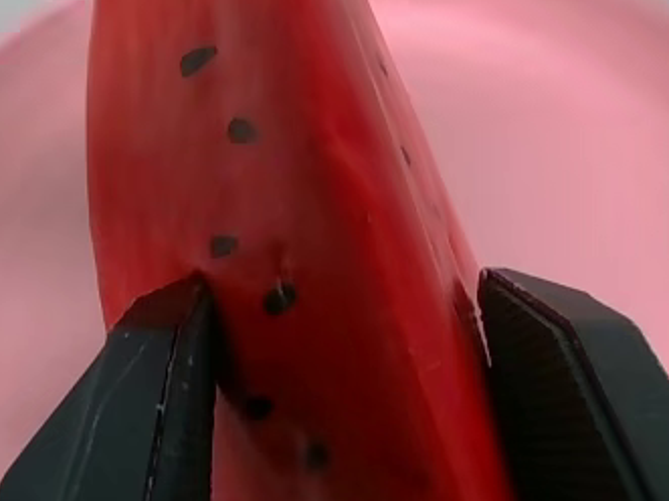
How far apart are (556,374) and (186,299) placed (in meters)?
0.041

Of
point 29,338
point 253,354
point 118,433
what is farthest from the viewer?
point 29,338

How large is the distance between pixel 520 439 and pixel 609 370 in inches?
0.53

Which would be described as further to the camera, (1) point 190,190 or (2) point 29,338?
(2) point 29,338

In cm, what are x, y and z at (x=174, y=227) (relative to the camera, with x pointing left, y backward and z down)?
(2.1, -10.1, -0.3)

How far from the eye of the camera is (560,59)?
0.658 feet

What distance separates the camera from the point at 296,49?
0.079m

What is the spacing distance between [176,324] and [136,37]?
4.5 centimetres

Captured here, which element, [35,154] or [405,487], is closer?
[405,487]

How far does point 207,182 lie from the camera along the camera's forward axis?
93mm

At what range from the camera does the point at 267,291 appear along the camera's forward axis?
0.085 metres

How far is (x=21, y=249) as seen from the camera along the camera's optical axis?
168 millimetres

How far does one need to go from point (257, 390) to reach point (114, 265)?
0.168 feet

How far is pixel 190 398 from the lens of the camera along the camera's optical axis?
3.16 inches

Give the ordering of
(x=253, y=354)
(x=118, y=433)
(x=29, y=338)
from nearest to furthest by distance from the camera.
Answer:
(x=118, y=433)
(x=253, y=354)
(x=29, y=338)

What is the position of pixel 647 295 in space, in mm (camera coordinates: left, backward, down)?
(-66, -173, 10)

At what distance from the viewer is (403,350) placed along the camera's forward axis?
74 millimetres

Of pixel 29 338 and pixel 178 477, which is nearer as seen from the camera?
pixel 178 477

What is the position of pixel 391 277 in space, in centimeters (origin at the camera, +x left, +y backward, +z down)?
(-0.5, -7.5, 0.3)

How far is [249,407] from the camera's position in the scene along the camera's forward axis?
0.302ft

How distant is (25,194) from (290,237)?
114 mm

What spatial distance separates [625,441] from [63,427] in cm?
4.8

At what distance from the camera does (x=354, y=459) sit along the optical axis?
0.258 feet
